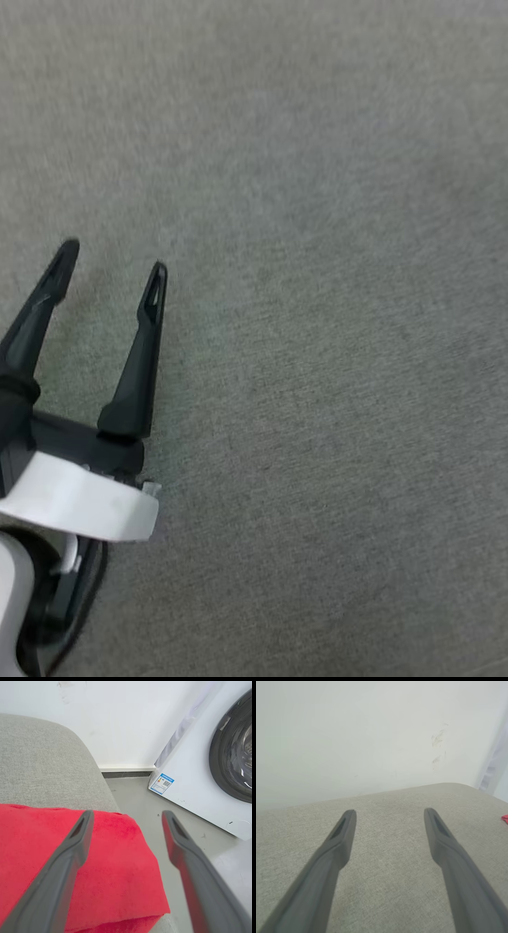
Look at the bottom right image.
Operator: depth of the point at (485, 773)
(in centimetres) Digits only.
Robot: 100.0
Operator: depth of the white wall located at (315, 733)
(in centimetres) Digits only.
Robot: 44.0
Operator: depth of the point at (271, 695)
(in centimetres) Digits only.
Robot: 36.2
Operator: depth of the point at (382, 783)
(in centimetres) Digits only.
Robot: 62.8
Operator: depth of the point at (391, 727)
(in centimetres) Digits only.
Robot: 53.9
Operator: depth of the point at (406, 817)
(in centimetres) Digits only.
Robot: 30.8
